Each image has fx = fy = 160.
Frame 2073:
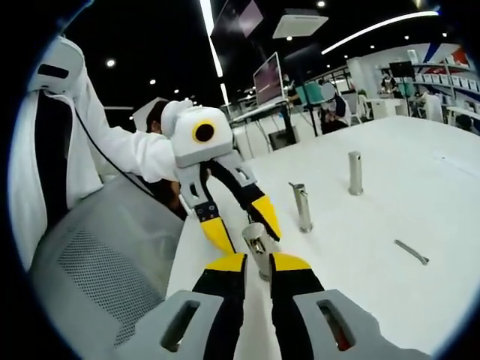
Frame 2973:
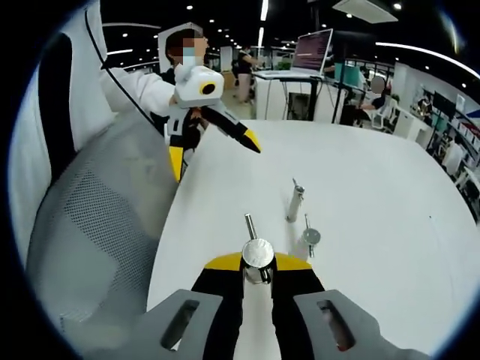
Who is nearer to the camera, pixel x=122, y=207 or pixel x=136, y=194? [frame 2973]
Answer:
pixel x=122, y=207
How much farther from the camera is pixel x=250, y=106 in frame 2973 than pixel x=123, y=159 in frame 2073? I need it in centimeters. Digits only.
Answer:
302.9
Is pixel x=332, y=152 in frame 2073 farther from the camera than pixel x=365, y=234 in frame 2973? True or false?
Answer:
True
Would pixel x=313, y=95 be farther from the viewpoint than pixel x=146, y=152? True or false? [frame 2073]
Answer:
True
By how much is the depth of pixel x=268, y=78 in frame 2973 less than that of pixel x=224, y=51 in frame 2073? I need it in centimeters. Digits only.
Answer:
218.5
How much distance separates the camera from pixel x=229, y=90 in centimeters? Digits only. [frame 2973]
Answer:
478.6
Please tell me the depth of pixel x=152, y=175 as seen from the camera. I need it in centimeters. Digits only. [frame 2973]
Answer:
25.8
